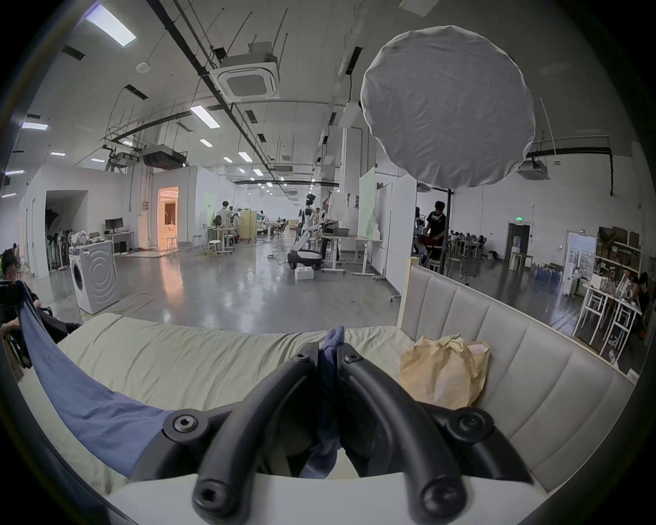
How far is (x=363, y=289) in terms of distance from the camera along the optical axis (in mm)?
3025

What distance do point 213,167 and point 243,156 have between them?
132.6cm

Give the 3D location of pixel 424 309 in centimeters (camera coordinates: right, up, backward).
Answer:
(42.5, -20.4, -77.6)

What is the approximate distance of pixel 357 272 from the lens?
13.096ft

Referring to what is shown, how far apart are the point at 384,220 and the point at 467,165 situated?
9.351 feet

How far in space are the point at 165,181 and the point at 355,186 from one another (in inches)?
264.86

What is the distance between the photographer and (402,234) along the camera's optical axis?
107.19 inches

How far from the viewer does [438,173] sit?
2.672 feet

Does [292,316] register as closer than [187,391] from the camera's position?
No

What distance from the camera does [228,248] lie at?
553.9cm

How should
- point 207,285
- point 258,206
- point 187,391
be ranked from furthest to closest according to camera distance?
1. point 258,206
2. point 207,285
3. point 187,391

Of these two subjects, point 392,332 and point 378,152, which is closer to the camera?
point 392,332

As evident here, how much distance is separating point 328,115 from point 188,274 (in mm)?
5837

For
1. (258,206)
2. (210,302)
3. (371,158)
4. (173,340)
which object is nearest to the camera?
(173,340)

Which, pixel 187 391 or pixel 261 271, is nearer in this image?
pixel 187 391

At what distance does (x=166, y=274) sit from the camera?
316.0 cm

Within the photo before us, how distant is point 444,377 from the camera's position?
1.371ft

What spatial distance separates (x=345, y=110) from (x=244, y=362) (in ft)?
15.034

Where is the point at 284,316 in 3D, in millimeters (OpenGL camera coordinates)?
(-492, -595, -2075)

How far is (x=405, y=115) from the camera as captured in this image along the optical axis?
662mm

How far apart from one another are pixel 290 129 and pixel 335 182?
2560 mm

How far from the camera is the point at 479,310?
483 mm

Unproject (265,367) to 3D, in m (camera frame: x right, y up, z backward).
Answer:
(-0.243, -0.404, -0.654)
